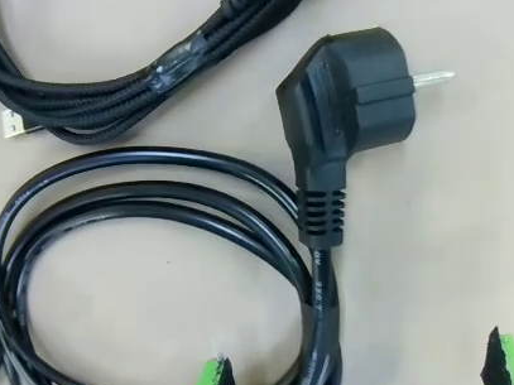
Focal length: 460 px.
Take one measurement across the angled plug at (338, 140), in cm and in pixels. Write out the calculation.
Real span ~ 3.9 cm
Endpoints: (289, 149), (412, 129)
Span in pixels = sqrt((412 - 289)**2 + (149 - 129)**2) = 125 px
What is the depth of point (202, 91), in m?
0.164
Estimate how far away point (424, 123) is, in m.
0.157
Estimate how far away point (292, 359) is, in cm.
19.4
